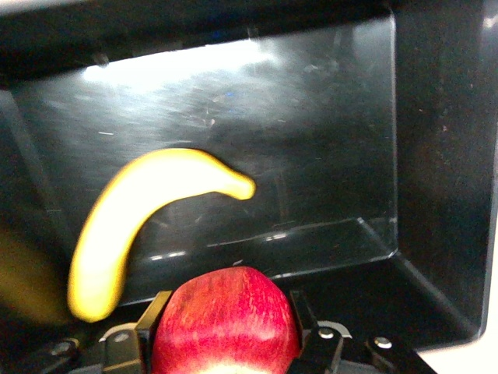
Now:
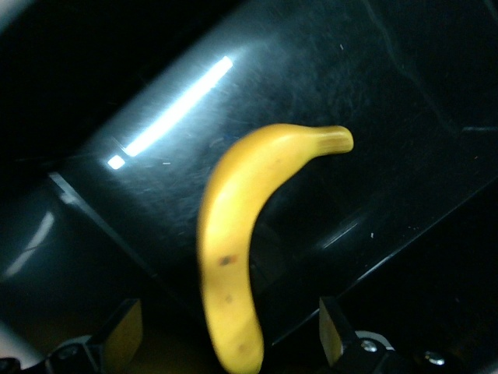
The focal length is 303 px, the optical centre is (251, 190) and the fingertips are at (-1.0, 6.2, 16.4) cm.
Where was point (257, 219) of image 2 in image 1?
[153, 214]
